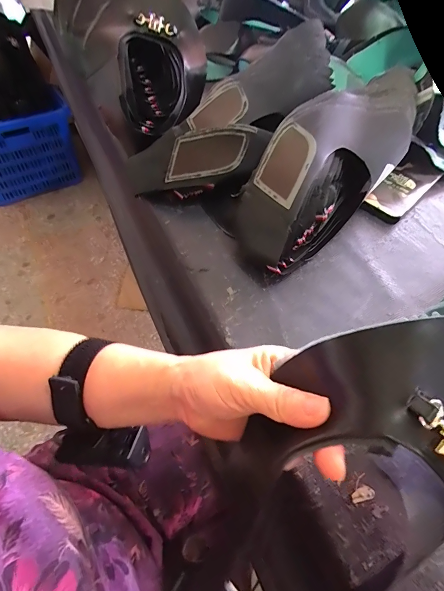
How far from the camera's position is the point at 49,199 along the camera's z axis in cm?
151.9

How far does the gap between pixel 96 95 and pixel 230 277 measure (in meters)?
0.38

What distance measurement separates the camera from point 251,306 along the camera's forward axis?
338mm

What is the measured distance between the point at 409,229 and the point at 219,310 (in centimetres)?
27.6

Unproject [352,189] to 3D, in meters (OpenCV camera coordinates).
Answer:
(0.160, -0.130, 0.411)

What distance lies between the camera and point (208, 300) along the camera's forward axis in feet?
1.11

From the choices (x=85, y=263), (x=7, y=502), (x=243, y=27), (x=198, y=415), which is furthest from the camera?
(x=85, y=263)

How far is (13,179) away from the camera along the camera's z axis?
4.754 ft

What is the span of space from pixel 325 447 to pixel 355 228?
1.037 ft

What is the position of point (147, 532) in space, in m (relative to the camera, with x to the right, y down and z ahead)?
(-0.066, 0.213, 0.302)

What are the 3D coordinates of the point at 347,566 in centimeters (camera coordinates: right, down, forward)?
(8.3, 17.9, 22.1)

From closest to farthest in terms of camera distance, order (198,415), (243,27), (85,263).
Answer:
(198,415) < (243,27) < (85,263)

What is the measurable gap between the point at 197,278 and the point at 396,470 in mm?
238

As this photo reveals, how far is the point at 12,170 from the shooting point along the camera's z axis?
141.6 cm

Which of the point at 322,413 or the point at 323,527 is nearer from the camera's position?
the point at 322,413

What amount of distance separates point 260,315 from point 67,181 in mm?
1583

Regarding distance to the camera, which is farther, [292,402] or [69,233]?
[69,233]

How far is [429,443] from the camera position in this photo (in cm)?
16.7

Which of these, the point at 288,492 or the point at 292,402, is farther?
the point at 288,492

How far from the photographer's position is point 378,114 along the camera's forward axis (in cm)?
38.6

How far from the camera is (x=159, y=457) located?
0.34 meters

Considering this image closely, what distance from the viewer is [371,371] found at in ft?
0.56

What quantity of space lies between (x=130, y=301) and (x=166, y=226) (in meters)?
0.92
